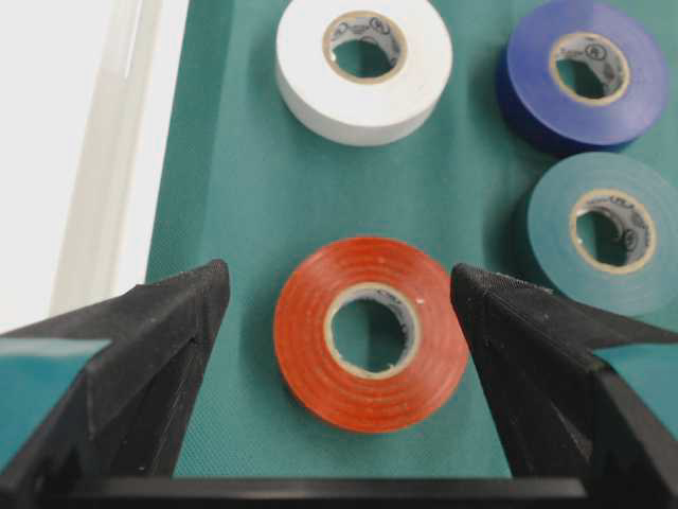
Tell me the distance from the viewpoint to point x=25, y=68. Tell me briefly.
Depth: 28.1 cm.
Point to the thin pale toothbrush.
I can't spot any thin pale toothbrush.
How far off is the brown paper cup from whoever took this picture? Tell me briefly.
This photo doesn't show any brown paper cup.
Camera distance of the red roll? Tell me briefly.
The camera is 26.7 cm from the red roll.
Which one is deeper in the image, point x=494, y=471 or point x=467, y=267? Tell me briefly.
The more distant is point x=494, y=471.
